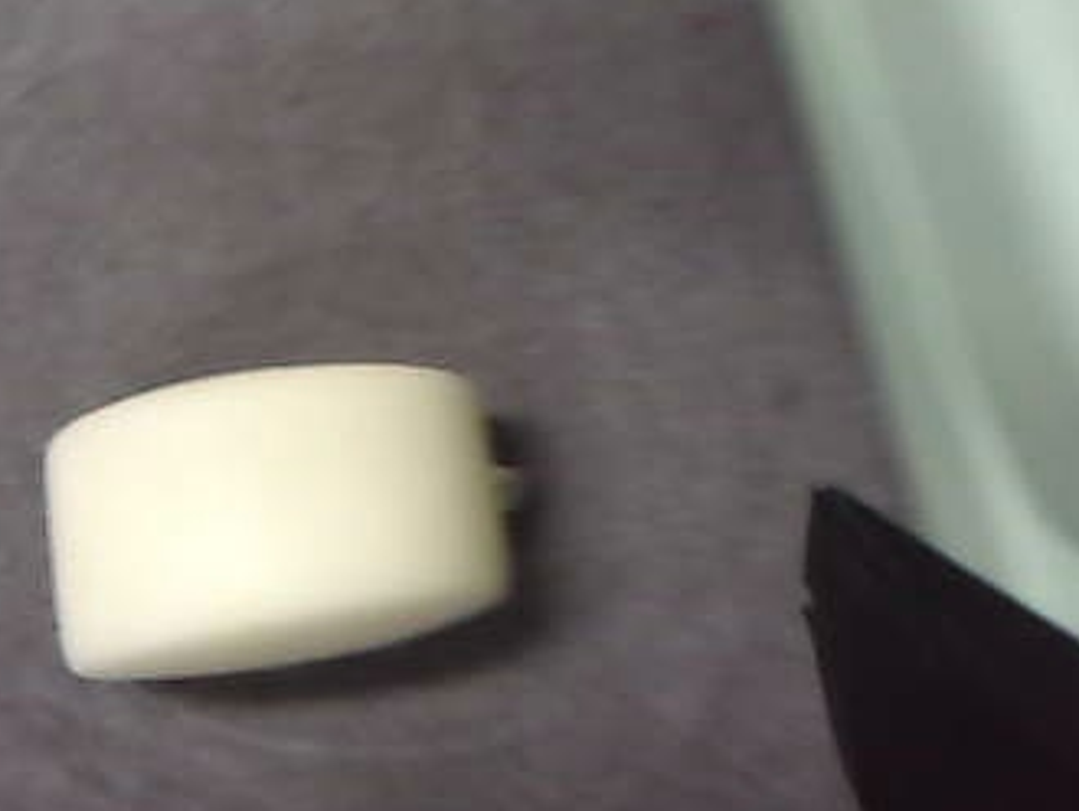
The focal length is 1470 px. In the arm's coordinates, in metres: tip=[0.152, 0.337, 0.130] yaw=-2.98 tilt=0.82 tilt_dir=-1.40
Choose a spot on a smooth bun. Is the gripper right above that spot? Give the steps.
Smooth bun: pixel (276, 521)
Where the gripper would land: (394, 697)
Gap right in the image ≈ -0.016 m
Gap up in the image ≈ 0.017 m
Image right, in the arm's axes = (cos(yaw), sin(yaw)) = (cos(-2.98), sin(-2.98)) = (-0.987, -0.161)
Image up, in the arm's axes = (-sin(yaw), cos(yaw)) = (0.161, -0.987)
Move = gap right · image right + gap up · image up = -0.016 · (-0.987, -0.161) + 0.017 · (0.161, -0.987) = (0.019, -0.014) m
Goal = tip + move = (0.152, 0.337) + (0.019, -0.014) = (0.171, 0.323) m
Distance to move = √(0.019² + (-0.014)²) = 0.024 m
Lined up (within 0.02 m)? 0.024 ≥ 0.02, so no
